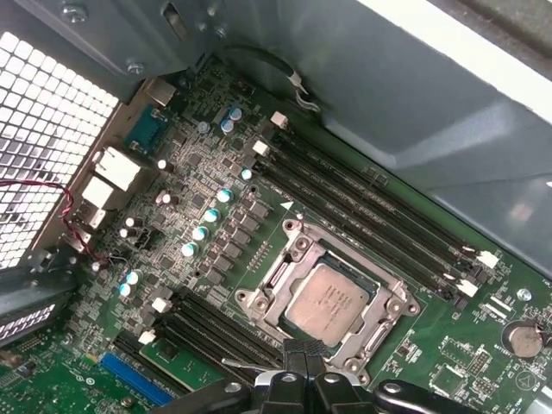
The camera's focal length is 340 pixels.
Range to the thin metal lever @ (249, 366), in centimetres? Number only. 22
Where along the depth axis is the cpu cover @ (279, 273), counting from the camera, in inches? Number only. 9
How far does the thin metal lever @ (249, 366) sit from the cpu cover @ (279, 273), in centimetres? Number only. 6
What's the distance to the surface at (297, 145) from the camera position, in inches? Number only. 8
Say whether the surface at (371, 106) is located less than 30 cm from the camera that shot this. Yes.
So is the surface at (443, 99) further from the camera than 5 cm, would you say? Yes.
